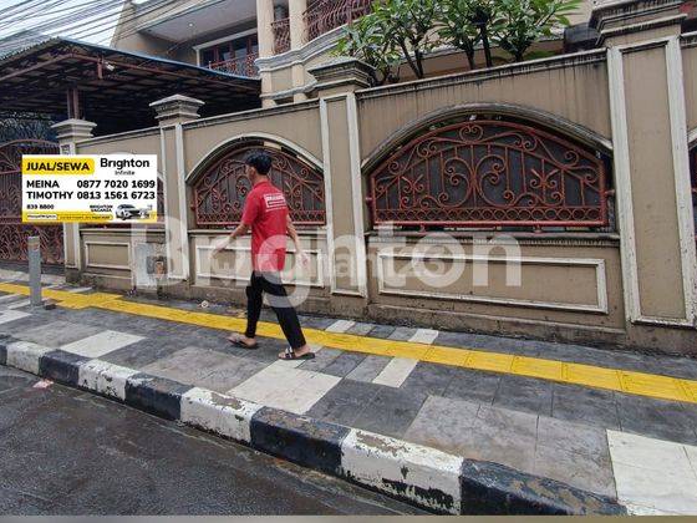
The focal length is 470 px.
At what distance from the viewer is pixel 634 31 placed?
3.79m

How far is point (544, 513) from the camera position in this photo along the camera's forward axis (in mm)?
2228

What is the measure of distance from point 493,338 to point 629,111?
86.5 inches

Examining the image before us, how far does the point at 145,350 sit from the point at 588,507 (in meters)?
3.73

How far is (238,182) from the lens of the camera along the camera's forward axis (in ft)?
19.5

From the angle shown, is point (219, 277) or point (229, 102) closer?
point (219, 277)

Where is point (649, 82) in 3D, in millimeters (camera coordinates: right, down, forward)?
(2321, -1383, 3778)

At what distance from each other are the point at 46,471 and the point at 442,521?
7.13ft

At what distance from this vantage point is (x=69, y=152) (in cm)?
731

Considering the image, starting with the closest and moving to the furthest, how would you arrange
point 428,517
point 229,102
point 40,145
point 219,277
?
point 428,517 → point 219,277 → point 40,145 → point 229,102

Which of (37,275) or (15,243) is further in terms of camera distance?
(15,243)

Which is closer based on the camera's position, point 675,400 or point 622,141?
point 675,400

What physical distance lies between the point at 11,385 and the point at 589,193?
522cm

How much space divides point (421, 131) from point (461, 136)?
403 mm

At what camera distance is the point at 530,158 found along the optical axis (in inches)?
170

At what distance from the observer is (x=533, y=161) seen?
4.30m

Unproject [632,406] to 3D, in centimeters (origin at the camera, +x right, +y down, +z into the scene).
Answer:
(182, 93, 313)

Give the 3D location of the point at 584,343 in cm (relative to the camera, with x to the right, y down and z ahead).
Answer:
(203, 70, 419)

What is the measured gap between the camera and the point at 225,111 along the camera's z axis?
13.1 m

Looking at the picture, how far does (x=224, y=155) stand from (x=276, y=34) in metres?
7.48

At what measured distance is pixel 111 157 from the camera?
6862 mm

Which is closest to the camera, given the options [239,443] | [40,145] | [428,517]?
[428,517]

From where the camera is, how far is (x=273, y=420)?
298cm
